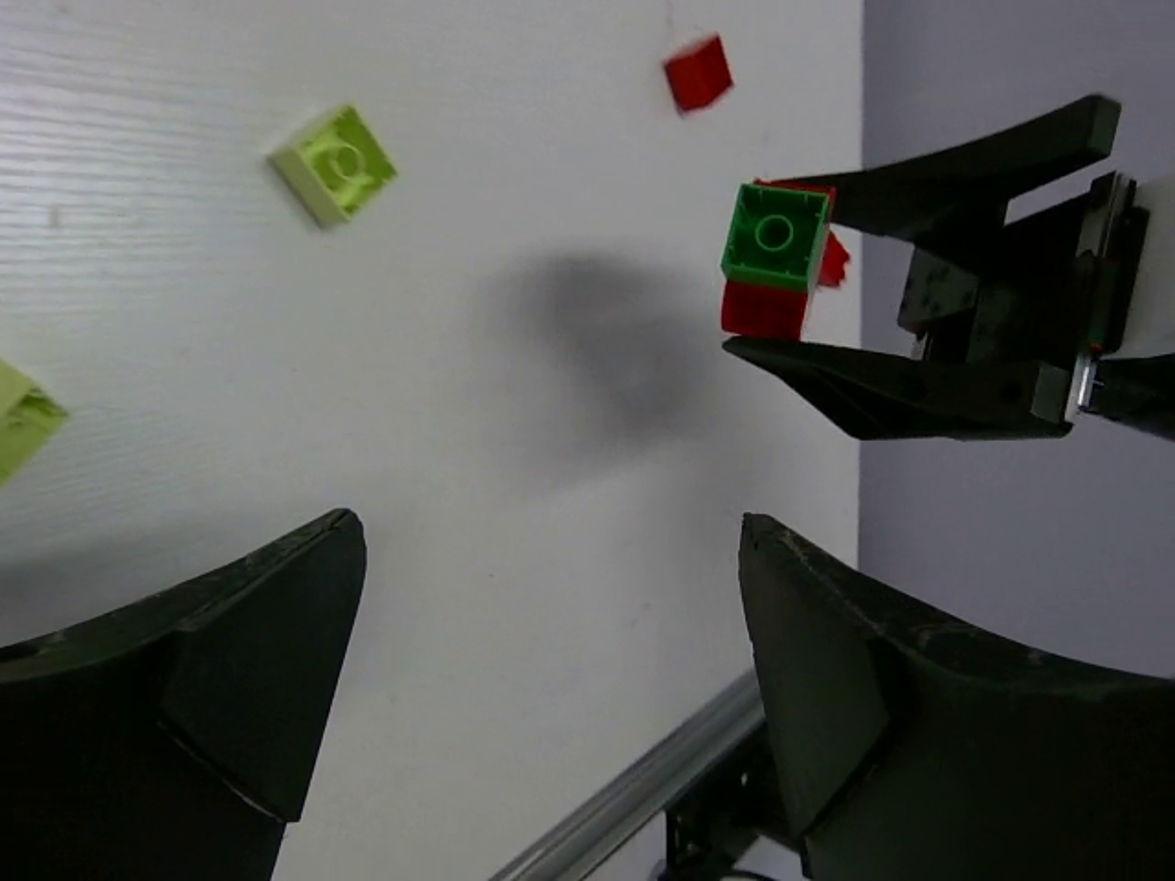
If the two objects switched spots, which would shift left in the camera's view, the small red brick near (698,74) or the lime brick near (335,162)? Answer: The small red brick.
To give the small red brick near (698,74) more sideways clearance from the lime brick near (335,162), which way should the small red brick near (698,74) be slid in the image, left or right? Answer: Right.
